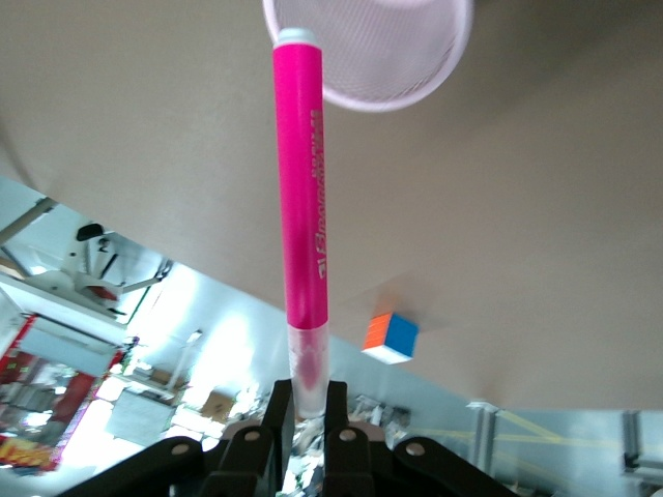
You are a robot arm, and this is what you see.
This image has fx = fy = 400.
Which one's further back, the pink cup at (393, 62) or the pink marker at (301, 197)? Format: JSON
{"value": "pink cup"}

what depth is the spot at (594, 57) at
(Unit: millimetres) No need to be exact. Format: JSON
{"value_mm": 241}

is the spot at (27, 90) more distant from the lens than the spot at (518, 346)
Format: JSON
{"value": false}

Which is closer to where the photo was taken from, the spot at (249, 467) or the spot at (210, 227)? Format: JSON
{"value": "spot at (249, 467)"}

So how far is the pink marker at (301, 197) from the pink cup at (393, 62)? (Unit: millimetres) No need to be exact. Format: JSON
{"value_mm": 136}

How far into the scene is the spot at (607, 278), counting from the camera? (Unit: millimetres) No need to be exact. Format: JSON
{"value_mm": 416}

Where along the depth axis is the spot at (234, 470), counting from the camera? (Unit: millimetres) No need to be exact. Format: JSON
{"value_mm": 95}

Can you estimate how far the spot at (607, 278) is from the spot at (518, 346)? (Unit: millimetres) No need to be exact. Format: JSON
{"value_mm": 239}

